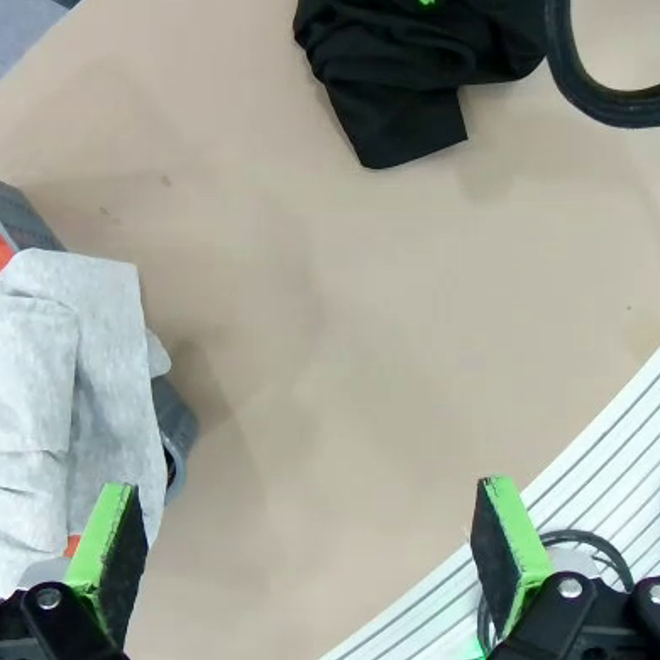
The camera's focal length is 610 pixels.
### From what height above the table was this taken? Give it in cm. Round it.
50 cm

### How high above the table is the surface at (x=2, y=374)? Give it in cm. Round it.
17 cm

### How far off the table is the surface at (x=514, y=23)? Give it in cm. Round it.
6 cm

